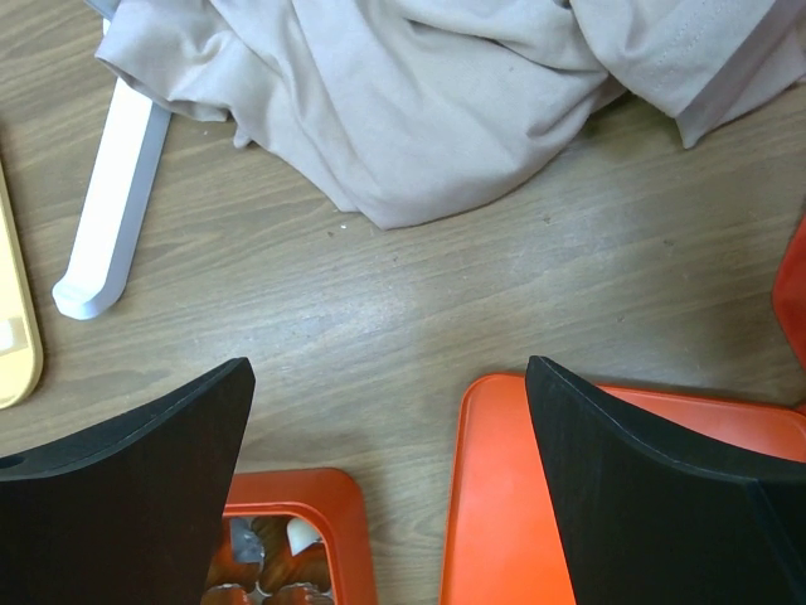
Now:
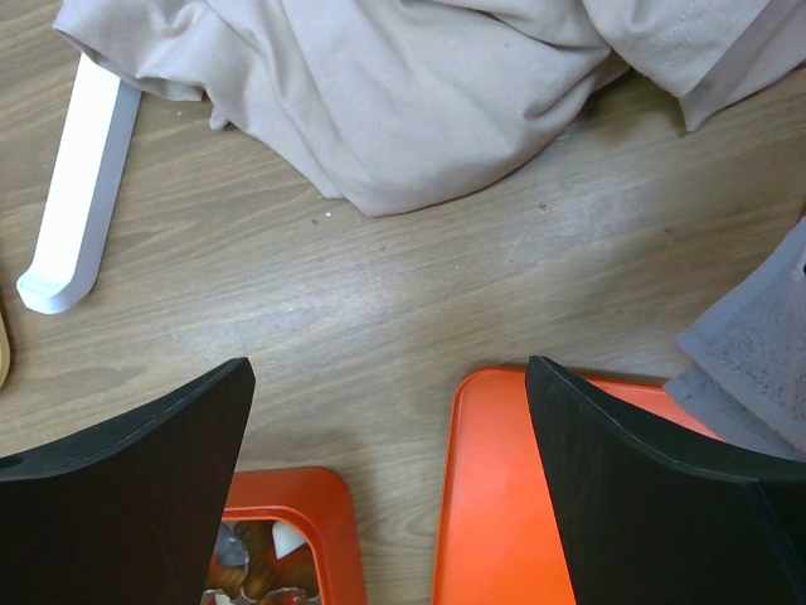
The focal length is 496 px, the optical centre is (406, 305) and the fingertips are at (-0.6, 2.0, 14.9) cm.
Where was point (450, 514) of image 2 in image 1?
[458, 515]
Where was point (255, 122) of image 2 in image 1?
[275, 141]
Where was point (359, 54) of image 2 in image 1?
[374, 78]
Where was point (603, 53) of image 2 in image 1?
[601, 76]
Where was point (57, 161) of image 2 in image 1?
[92, 178]
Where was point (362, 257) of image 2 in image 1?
[375, 267]
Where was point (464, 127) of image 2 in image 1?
[471, 145]
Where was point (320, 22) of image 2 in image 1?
[338, 48]
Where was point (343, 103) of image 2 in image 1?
[358, 123]
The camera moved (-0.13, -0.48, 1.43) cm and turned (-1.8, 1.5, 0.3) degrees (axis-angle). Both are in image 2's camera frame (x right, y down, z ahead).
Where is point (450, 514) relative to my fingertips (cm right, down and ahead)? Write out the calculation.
Same point in image 1: (458, 515)
Lens distortion: small
Without the rotation = (458, 515) rotated by (1.8, -1.5, -0.3) degrees = (445, 496)
Disparity in y = 496 - 514 = -18 px
Pixels from centre = 496 - 305 = 191 px
Depth = (focal length × move down - pixels from centre × move ahead) / disparity = (496 × (-0.48) - 191 × 1.43) / (-18) = (-238.08 - 273.13) / (-18) = -511.21 / (-18) = 28.4 cm
Right of the camera ≈ 2.6 cm
Down from the camera ≈ 12.1 cm
From the fingertips = (right, down, depth) - fingertips = (2.6, 12.1, 28.4) - (-0.6, 2.0, 14.9) = (3.2, 10.1, 13.5) cm
Would the fingertips close on that exact spot? no
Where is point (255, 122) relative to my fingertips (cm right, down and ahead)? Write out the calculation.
Same point in image 1: (275, 141)
Lens distortion: small
Without the rotation = (275, 141) rotated by (1.8, -1.5, -0.3) degrees = (259, 123)
Disparity in x = 259 - 255 = 4 px, too small to triangulate
Depth ≈ 28.0 cm
Right of the camera = (x - centre x) × depth / focal length = (255 - 406) × 28.0 / 496 = -8.5 cm
Down from the camera = (y - centre y) × depth / focal length = (122 - 305) × 28.0 / 496 = -10.3 cm
From the fingertips = (right, down, depth) - fingertips = (-8.5, -10.3, 28.0) - (-0.6, 2.0, 14.9) = (-7.9, -12.3, 13.1) cm
Would the fingertips close on that exact spot? no
